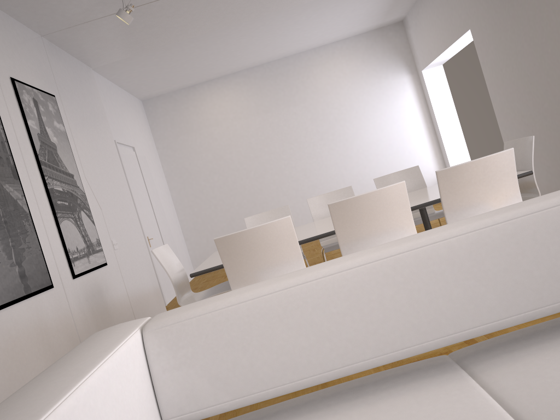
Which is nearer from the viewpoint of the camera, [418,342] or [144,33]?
[418,342]

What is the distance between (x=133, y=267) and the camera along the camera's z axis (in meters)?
5.61

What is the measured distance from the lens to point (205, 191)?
927 centimetres

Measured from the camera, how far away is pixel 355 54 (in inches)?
363

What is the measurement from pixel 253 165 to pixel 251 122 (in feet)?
2.67

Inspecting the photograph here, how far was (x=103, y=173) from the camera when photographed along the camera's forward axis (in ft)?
18.2

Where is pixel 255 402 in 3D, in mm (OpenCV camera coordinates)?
(-59, 493, 1182)

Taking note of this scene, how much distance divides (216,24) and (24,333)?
4.31m

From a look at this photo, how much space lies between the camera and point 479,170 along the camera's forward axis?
2.82 meters

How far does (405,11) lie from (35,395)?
9.03m

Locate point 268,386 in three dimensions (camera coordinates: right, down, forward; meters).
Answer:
(-0.03, 0.45, 1.17)

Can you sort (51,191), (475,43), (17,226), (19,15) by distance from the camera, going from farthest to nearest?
1. (475,43)
2. (19,15)
3. (51,191)
4. (17,226)

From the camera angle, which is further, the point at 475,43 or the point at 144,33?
the point at 475,43

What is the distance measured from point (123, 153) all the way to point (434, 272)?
21.2 feet

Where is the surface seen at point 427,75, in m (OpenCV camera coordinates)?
(2.73, -2.30, 8.98)

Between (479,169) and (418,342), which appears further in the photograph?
(479,169)

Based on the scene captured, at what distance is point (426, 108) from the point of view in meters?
9.22

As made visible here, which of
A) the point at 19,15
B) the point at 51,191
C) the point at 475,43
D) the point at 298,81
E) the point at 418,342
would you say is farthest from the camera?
the point at 298,81

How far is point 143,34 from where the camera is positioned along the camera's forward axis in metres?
5.72

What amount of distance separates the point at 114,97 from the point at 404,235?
5.95 metres

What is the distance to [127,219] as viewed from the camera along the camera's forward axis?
19.4 ft

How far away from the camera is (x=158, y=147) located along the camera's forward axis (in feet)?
30.4

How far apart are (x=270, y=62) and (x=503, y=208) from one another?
838 centimetres
